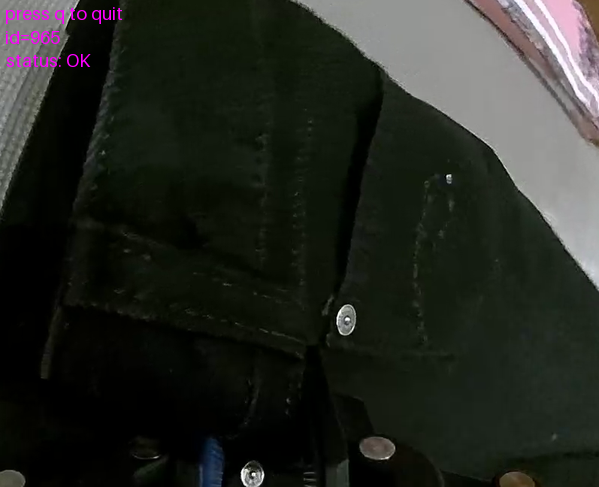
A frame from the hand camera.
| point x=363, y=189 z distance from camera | 15.3 cm. |
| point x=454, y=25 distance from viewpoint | 40.1 cm. |
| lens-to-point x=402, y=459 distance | 7.3 cm. |
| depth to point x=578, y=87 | 55.2 cm. |
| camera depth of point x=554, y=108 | 56.8 cm. |
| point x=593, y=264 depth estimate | 52.0 cm. |
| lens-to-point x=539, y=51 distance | 50.4 cm. |
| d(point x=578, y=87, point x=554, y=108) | 5.3 cm. |
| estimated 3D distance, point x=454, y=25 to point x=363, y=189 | 34.2 cm. |
